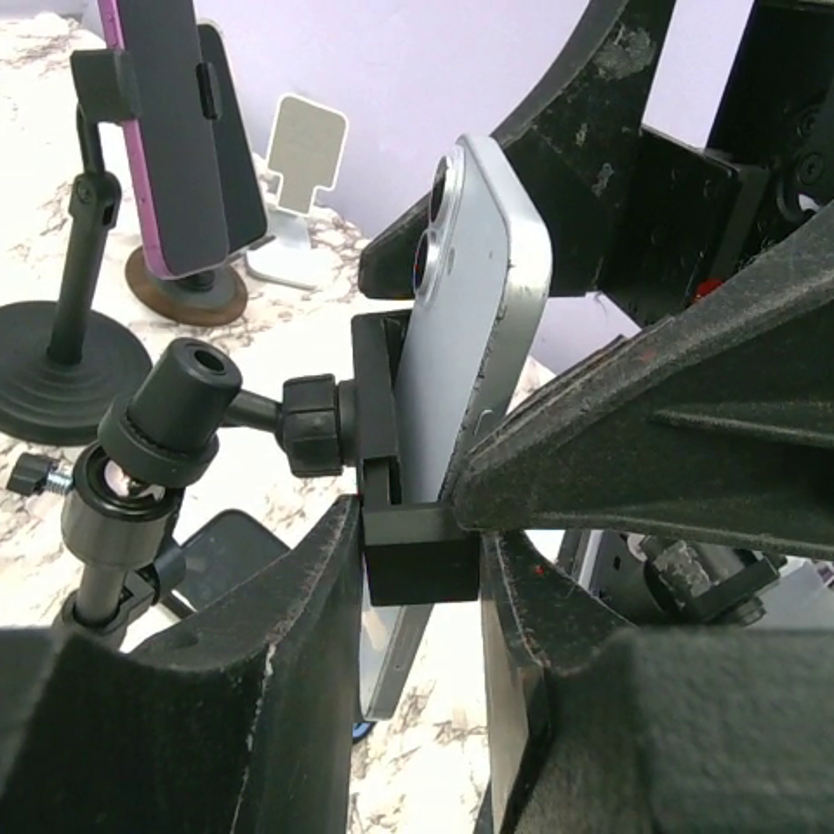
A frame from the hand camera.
Measured against the claw, the phone @ (482, 256) lies right.
From the fingertips, the distance to the black clamp stand @ (39, 365) comes to 36.3 centimetres.
